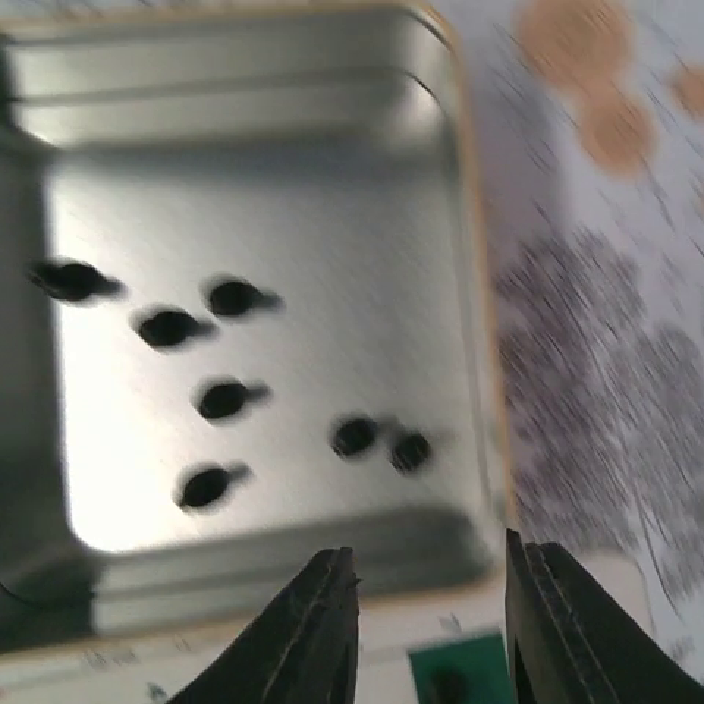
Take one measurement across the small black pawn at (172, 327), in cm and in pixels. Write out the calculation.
True size ≈ 2.2 cm
Endpoints: (137, 327), (201, 327)
Apparent size = 201 − 137 = 64 px
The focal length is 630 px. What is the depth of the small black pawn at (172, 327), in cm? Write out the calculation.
Depth = focal length × true size / apparent size = 630 × 2.2 / 64 = 21.7 cm
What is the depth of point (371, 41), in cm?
20.8
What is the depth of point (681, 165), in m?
0.251
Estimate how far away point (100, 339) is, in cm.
22.9
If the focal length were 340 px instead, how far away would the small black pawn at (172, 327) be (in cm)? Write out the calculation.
Depth = focal length × true size / apparent size = 340 × 2.2 / 64 = 11.7 cm
